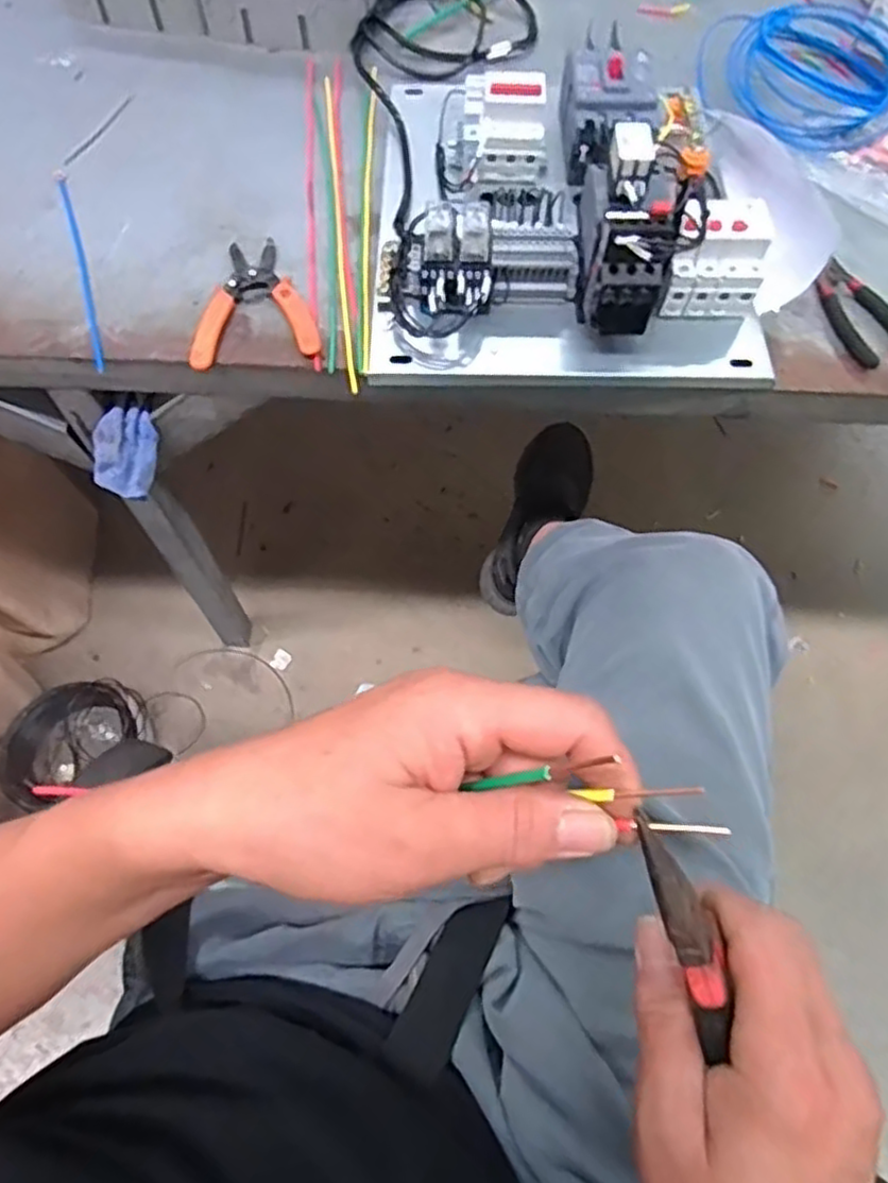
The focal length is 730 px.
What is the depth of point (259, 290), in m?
0.630
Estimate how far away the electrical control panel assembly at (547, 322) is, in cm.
63.5
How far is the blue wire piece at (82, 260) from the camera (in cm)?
66.6
